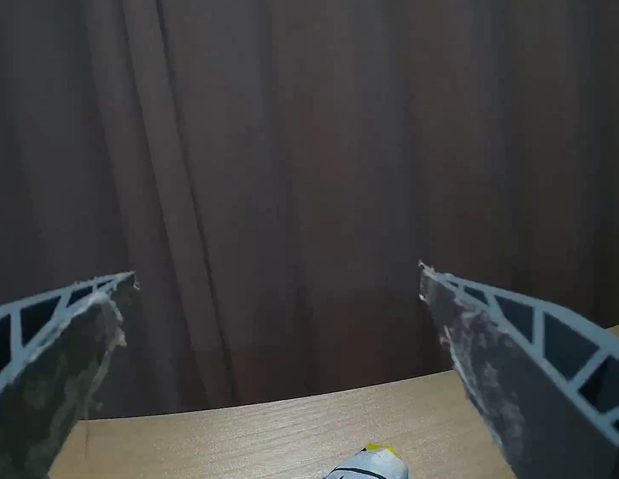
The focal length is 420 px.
Tell me the distance between the camera and the spot at (188, 193). Give it in millimeters.
Roughly 798mm
Depth of the spot at (512, 31) from the viewer, in millimeters?
Roughly 742mm
Let me know the depth of the spot at (200, 320). Give it in millimeters.
Roughly 886mm
